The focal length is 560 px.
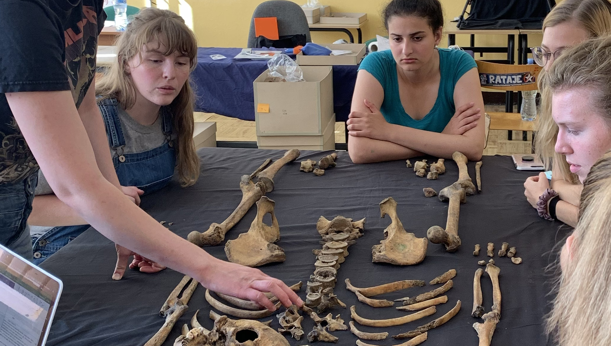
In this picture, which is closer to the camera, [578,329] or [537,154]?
[578,329]

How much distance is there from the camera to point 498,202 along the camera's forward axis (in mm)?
2053

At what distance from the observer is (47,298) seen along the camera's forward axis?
3.46 ft

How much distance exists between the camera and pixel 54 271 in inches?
64.7

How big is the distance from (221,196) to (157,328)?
90 cm

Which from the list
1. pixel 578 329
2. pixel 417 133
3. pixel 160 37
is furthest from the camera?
pixel 417 133

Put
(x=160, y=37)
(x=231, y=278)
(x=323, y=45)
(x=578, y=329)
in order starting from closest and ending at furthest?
(x=578, y=329) → (x=231, y=278) → (x=160, y=37) → (x=323, y=45)

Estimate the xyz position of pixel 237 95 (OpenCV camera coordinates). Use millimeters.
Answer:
(-572, -654, 4723)

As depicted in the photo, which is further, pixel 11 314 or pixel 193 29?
pixel 193 29

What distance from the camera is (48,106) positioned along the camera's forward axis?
1.11 meters

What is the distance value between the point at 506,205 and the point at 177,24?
4.70 ft

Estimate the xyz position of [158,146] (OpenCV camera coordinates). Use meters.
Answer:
(-0.62, -0.11, 2.36)

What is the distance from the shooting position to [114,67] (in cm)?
227

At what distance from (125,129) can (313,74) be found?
219 cm

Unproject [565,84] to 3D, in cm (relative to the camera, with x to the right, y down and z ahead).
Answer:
(78, -26, 166)

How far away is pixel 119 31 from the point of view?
16.6 feet

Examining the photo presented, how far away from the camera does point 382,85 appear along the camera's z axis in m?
2.81

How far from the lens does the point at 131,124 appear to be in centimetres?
228

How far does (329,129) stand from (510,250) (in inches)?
97.7

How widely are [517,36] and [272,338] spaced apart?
701cm

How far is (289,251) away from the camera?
174 cm

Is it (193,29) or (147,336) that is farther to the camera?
(193,29)

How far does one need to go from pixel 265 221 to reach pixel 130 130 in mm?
699
